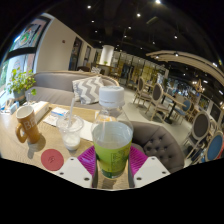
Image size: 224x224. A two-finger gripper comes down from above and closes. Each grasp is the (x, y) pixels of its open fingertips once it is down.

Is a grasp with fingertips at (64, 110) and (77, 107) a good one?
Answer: Yes

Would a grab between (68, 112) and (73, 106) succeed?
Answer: Yes

